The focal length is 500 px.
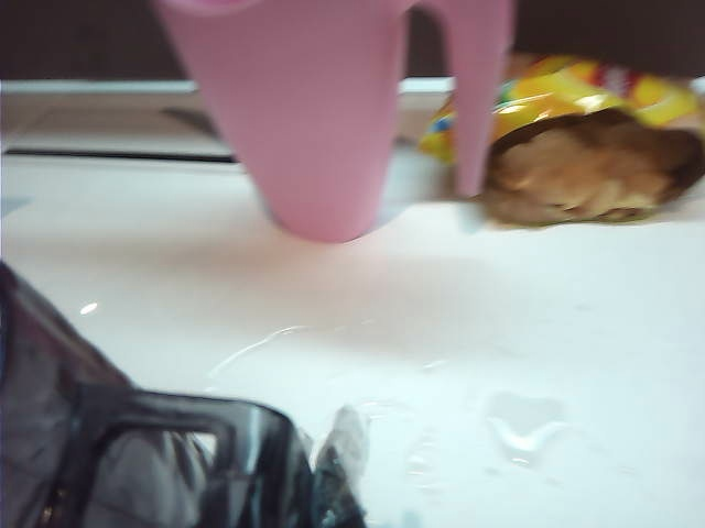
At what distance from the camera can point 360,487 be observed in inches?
10.12

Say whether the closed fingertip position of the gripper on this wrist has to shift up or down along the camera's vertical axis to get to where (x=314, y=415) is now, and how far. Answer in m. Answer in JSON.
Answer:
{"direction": "down", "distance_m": 0.051}

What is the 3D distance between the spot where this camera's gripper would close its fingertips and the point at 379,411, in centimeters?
19.7

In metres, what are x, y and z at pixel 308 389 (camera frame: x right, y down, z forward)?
(-0.030, 0.077, 0.301)

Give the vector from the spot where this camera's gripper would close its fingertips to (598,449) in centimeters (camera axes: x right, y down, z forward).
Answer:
(13.1, 5.8, 16.1)

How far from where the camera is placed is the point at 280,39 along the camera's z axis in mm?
254

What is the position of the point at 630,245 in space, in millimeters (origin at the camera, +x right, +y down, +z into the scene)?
(190, -12, 353)

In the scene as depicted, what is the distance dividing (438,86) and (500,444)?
392 millimetres

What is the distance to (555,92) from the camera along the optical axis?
1.207 feet

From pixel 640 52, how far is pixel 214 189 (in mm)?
402

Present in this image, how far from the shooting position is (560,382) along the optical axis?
11.26 inches

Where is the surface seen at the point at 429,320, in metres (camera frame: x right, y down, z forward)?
(0.046, 0.038, 0.327)

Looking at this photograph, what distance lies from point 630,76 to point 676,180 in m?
0.093

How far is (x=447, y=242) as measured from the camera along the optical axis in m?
0.377

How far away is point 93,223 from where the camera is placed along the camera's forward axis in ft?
1.458

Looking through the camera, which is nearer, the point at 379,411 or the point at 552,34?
the point at 379,411

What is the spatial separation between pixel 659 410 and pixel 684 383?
0.082 ft

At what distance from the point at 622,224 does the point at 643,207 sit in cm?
1.8

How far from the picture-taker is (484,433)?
27.0 centimetres

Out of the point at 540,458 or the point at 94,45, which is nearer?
the point at 540,458

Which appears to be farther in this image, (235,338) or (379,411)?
(235,338)

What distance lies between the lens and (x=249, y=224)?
41.8 centimetres

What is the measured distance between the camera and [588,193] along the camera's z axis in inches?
14.72

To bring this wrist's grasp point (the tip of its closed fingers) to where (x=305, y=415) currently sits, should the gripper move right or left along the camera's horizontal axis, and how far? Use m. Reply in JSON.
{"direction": "left", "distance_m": 0.022}

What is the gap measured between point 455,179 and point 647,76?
0.548ft

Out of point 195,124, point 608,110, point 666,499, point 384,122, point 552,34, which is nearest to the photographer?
point 666,499

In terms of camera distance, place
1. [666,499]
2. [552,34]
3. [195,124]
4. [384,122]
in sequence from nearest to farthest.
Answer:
[666,499]
[384,122]
[552,34]
[195,124]
